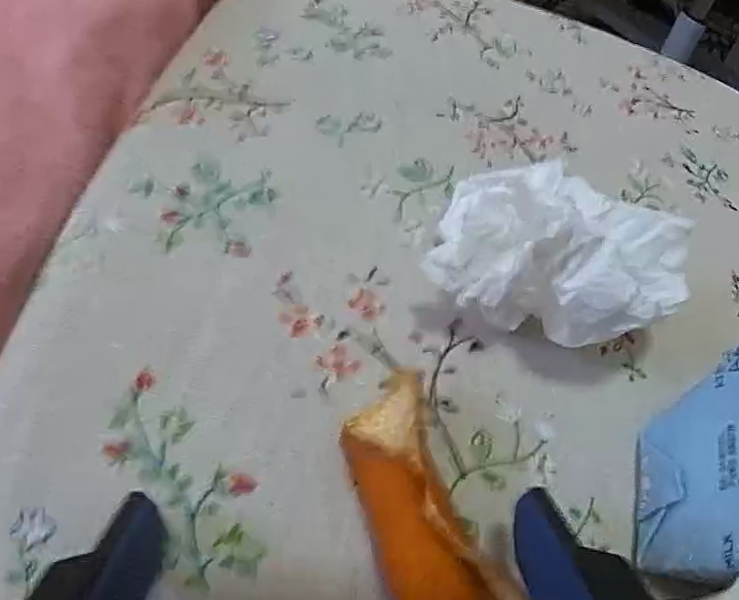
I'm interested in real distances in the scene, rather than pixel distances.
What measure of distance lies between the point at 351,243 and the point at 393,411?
0.057 meters

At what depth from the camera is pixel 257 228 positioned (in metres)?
0.165

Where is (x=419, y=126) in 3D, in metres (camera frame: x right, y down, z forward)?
(0.018, -0.062, 0.208)

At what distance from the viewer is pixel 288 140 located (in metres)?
0.189

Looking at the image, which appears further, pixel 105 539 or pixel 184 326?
pixel 184 326

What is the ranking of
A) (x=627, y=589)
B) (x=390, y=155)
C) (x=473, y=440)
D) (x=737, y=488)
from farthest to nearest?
1. (x=390, y=155)
2. (x=473, y=440)
3. (x=737, y=488)
4. (x=627, y=589)

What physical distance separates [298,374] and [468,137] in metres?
0.116

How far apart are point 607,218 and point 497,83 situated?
11.6 centimetres

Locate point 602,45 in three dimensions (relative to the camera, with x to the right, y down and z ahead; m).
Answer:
(0.126, -0.138, 0.286)

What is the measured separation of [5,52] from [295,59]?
10.7 cm

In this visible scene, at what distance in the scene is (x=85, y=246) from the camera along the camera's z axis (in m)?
0.148

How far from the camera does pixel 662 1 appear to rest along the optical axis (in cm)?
111.7

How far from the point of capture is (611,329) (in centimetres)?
14.1

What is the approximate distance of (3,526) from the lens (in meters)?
0.103

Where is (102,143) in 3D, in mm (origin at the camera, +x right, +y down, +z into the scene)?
(-82, -50, 168)

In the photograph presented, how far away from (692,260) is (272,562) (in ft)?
0.593

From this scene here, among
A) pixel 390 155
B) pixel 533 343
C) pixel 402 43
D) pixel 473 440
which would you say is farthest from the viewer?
pixel 402 43

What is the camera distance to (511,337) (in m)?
0.162

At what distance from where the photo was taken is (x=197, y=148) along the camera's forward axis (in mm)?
178

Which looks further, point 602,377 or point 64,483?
point 602,377

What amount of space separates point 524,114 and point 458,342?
0.118 m

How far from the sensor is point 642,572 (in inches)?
5.05

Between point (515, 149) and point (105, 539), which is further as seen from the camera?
point (515, 149)
